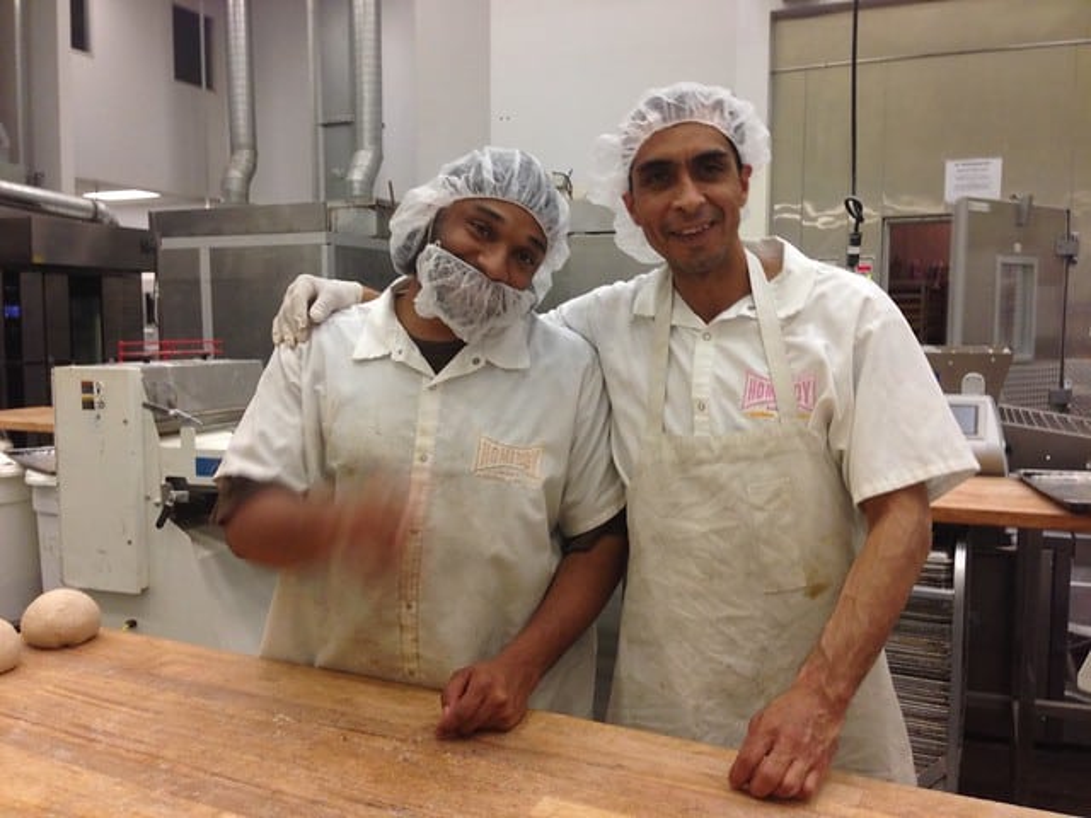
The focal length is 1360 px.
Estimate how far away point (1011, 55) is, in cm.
438.0
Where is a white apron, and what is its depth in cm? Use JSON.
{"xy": [737, 570], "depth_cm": 179.2}
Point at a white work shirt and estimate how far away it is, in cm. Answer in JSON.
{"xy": [464, 484], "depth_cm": 180.3}
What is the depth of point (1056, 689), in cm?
305.5
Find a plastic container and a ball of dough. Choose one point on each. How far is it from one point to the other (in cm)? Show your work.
Plastic container: pixel (46, 527), depth ≈ 342.1 cm
Ball of dough: pixel (60, 619), depth ≈ 186.4 cm
Difference across the image ≈ 58.8 cm
Depth difference = 342.1 - 186.4 = 155.7 cm
Total distance = √(difference across the image² + depth difference²) = √(58.8² + 155.7²) = 166.4 cm
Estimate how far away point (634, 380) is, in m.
1.859
